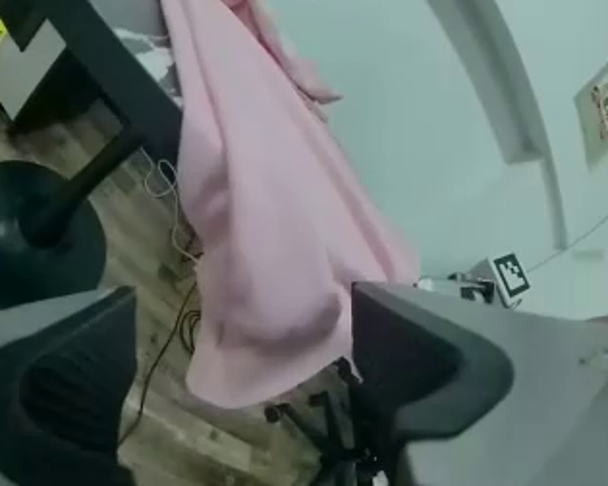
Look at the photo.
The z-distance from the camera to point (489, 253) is 1.523 m.
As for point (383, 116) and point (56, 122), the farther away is point (383, 116).
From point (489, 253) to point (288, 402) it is 1.207 m.
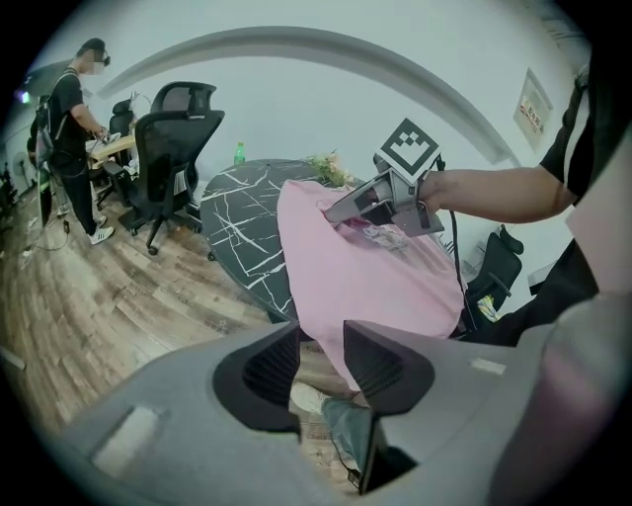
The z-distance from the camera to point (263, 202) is 0.297 m.
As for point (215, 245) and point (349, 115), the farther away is point (349, 115).
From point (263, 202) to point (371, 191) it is 0.218 m.
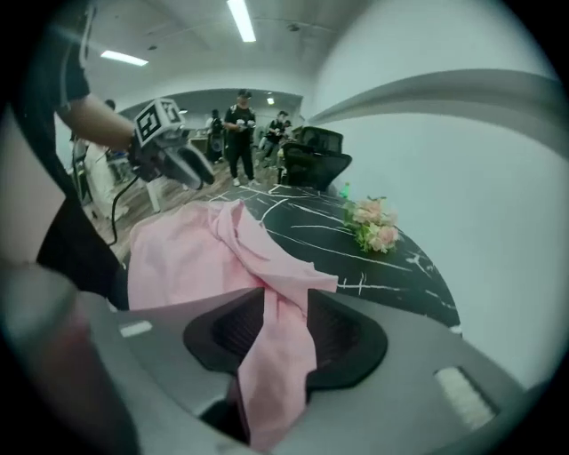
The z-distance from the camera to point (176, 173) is 0.195 m.
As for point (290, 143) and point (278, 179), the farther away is point (278, 179).
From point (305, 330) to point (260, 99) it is 4.903 m.
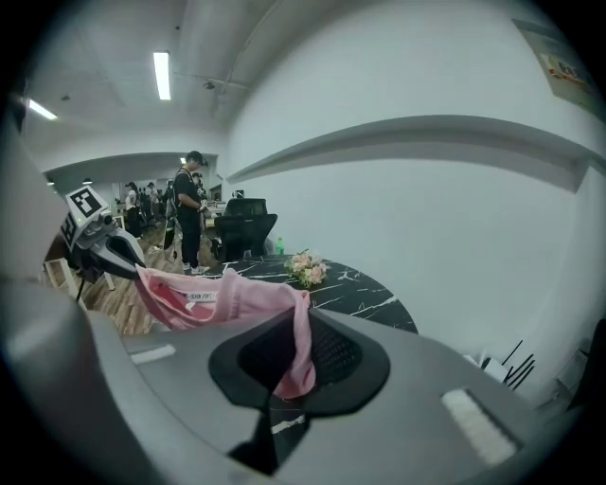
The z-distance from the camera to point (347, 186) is 0.945 m.
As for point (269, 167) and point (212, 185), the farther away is point (212, 185).
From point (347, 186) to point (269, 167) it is 1.259 m.
